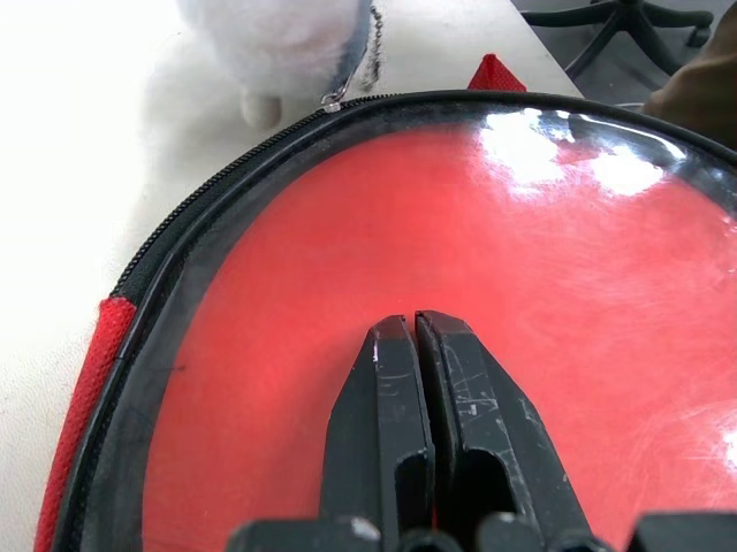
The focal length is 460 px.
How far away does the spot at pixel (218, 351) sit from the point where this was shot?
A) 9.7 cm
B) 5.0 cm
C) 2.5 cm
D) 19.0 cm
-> A
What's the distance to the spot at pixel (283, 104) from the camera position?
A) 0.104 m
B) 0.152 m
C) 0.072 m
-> B
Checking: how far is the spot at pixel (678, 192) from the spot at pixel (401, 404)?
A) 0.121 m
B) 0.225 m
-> A
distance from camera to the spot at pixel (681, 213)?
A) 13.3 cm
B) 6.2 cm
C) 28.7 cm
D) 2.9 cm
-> A
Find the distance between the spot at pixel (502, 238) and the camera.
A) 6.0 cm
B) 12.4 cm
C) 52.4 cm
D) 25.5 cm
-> B
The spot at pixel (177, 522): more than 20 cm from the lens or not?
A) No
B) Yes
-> A
